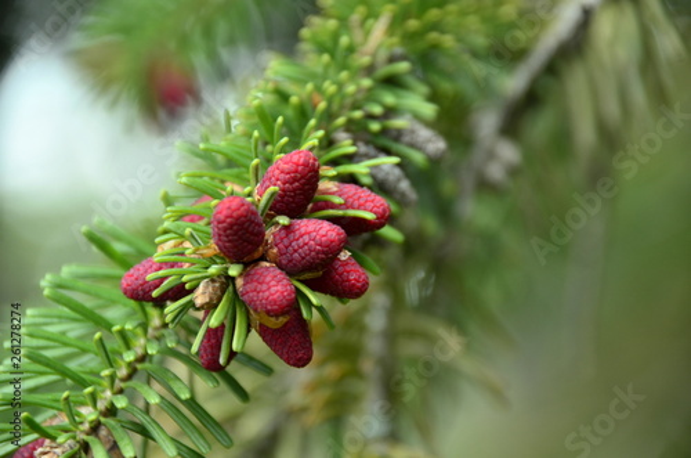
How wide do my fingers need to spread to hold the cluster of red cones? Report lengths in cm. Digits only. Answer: 4.5
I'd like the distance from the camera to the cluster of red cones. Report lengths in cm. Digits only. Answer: 20.0
